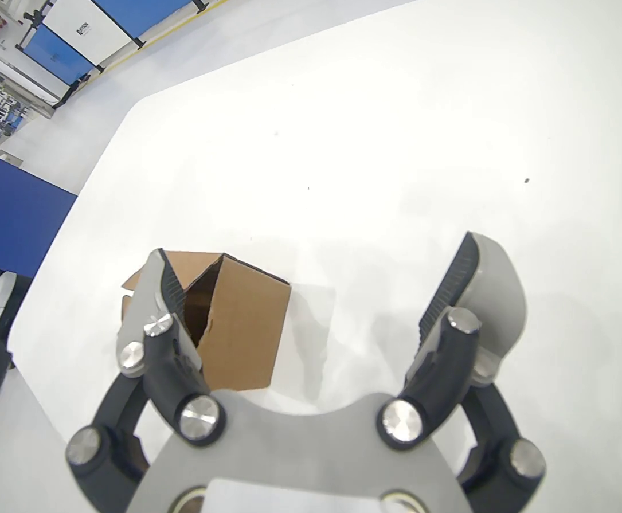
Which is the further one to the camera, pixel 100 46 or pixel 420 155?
pixel 100 46

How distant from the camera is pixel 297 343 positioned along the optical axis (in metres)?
0.219

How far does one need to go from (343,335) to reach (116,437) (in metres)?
0.158

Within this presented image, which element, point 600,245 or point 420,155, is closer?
point 600,245

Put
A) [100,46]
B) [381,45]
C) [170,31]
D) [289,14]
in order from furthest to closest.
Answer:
[100,46]
[170,31]
[289,14]
[381,45]

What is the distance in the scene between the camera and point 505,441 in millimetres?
73

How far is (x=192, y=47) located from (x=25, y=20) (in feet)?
12.302

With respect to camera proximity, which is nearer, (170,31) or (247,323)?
(247,323)

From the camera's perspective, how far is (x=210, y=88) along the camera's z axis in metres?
0.458

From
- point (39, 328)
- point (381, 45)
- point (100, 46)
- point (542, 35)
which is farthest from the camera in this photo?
point (100, 46)

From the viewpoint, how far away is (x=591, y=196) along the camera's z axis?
0.552ft

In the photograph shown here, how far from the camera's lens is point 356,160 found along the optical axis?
10.13 inches

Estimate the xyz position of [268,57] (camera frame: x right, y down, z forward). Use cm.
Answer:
(-6.4, -31.9, 41.0)

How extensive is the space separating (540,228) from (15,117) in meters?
7.085

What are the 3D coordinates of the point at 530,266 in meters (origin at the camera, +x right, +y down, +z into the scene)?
(0.134, 0.006, 0.171)

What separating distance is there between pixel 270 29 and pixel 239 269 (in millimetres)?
2532

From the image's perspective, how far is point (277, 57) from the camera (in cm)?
39.6

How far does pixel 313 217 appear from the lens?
10.03 inches

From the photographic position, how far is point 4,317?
135.5 cm

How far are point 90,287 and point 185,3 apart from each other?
4.416 meters

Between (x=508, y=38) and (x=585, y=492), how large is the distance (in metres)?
0.330

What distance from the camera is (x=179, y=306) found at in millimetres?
100

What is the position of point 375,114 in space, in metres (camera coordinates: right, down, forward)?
(0.067, -0.140, 0.267)
